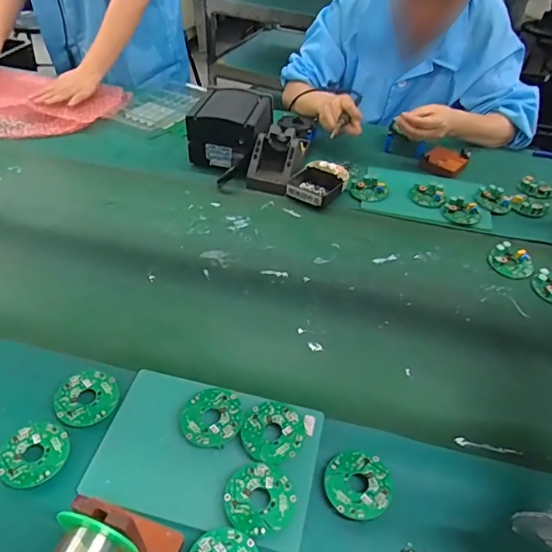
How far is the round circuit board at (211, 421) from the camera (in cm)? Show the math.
Edges: (179, 417), (243, 417)
Physical size ≈ 6.8 cm
Size in pixels = 243 - 179 = 64 px
Focal length ≈ 470 px
Depth = focal length · physical size / size in pixels = 470 · 6.8 / 64 = 49.9 cm
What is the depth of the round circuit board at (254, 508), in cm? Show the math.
Edges: (257, 462), (257, 538)
Physical size ≈ 7.2 cm
Size in pixels = 538 - 462 = 76 px
Depth = focal length · physical size / size in pixels = 470 · 7.2 / 76 = 44.5 cm
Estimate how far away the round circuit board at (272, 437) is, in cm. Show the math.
Edges: (239, 433), (306, 433)
Physical size ≈ 6.9 cm
Size in pixels = 306 - 239 = 67 px
Depth = focal length · physical size / size in pixels = 470 · 6.9 / 67 = 48.4 cm
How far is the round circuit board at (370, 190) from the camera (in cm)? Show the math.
Edges: (348, 190), (388, 190)
Physical size ≈ 7.1 cm
Size in pixels = 388 - 348 = 40 px
Depth = focal length · physical size / size in pixels = 470 · 7.1 / 40 = 83.4 cm
